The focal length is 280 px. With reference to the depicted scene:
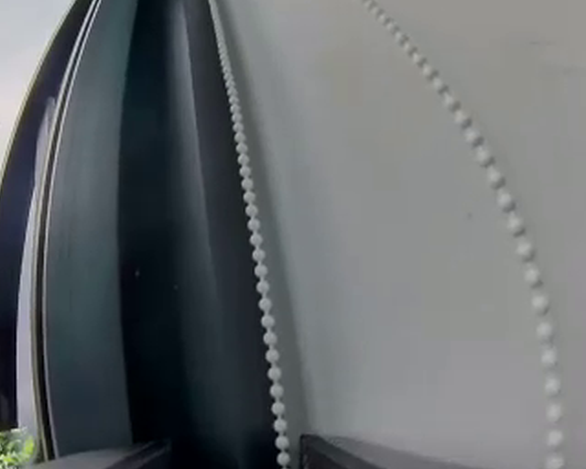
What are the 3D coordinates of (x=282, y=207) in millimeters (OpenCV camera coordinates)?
(-4, -12, 128)

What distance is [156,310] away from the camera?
0.322 feet

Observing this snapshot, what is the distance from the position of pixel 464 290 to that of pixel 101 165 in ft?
0.523

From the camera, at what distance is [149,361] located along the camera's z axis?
0.091m

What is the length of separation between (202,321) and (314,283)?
49 millimetres

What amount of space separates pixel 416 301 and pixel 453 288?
1.5 cm

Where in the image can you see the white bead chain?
(270, 334)

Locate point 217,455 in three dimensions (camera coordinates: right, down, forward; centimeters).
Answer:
(-2.6, 8.1, 7.8)

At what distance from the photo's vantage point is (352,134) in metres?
0.131

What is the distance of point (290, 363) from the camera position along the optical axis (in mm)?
106

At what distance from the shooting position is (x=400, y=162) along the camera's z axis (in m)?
0.122

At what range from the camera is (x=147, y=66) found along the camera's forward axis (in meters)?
0.144

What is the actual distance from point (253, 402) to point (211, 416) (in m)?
0.017

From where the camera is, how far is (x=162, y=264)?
10.5 centimetres

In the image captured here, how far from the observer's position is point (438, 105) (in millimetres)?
123

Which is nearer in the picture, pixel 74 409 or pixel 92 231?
pixel 74 409

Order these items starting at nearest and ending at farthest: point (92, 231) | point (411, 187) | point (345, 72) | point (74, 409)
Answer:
point (74, 409), point (92, 231), point (411, 187), point (345, 72)

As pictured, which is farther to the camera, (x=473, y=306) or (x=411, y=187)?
(x=411, y=187)
